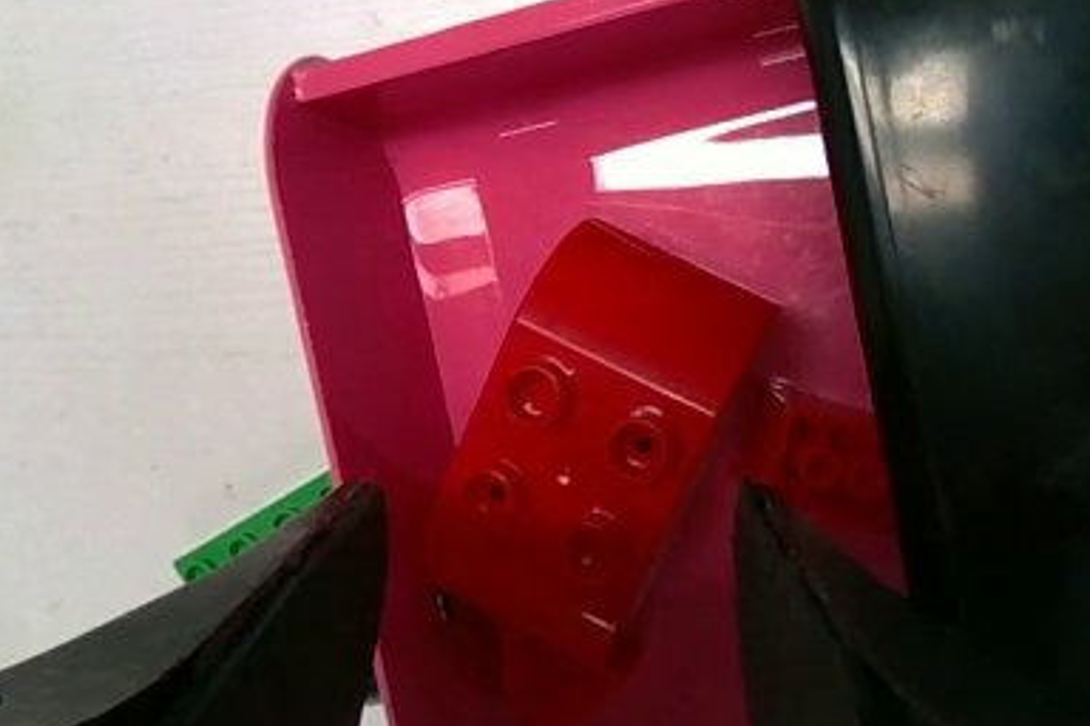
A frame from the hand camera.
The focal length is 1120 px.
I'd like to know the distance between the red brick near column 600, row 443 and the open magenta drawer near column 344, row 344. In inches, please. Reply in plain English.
From the red brick near column 600, row 443 to the open magenta drawer near column 344, row 344 it is 1.7 in.
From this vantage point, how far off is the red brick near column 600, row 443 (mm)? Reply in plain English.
In camera coordinates, the red brick near column 600, row 443 has a depth of 150 mm.
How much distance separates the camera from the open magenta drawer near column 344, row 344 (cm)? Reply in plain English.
The open magenta drawer near column 344, row 344 is at a depth of 16.3 cm.
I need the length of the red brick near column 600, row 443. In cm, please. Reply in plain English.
Judging from the image, the red brick near column 600, row 443 is about 5.7 cm long.
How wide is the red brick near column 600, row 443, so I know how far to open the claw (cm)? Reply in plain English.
From the image, the width of the red brick near column 600, row 443 is estimated at 3.1 cm.
